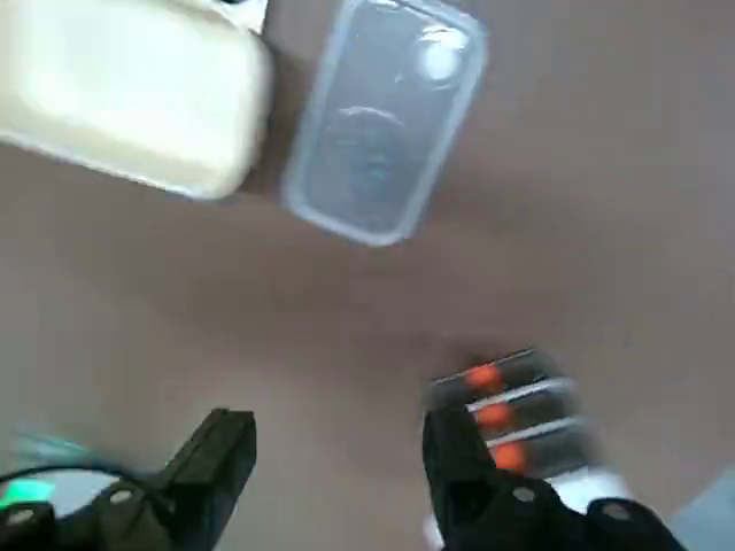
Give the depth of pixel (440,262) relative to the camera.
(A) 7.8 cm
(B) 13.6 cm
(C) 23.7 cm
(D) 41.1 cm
D
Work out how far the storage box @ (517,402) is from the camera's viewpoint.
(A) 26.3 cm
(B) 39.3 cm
B
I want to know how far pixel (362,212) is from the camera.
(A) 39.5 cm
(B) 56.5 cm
A
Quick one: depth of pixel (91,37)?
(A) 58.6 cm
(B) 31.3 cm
B
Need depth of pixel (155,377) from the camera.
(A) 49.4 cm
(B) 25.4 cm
A
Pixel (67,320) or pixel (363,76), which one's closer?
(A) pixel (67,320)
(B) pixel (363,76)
B
